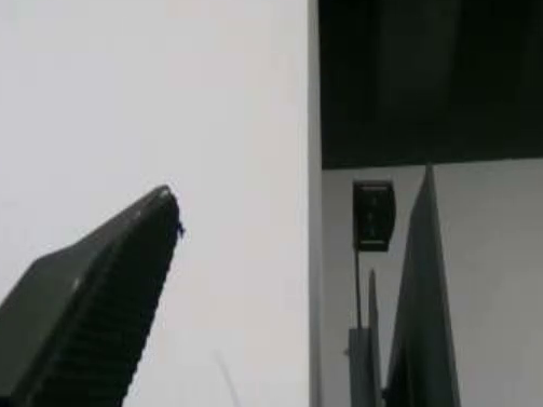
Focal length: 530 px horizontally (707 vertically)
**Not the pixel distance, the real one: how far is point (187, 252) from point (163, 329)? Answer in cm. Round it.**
10

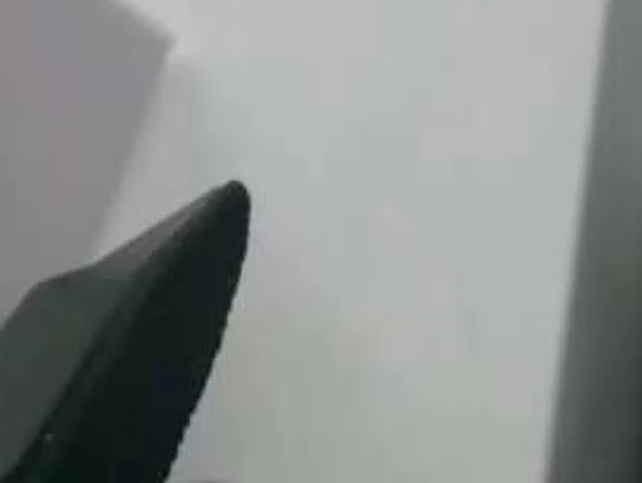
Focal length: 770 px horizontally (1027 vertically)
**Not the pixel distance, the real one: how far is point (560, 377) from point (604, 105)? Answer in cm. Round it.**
26

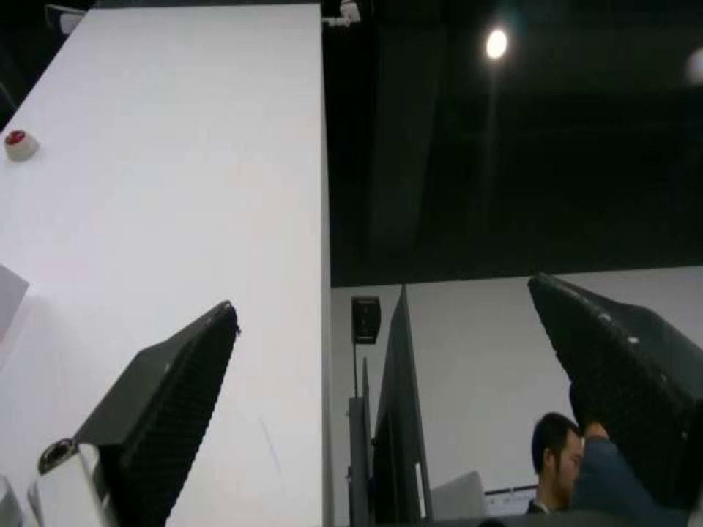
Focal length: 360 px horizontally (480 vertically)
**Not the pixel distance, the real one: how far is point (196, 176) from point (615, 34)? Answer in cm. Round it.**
238

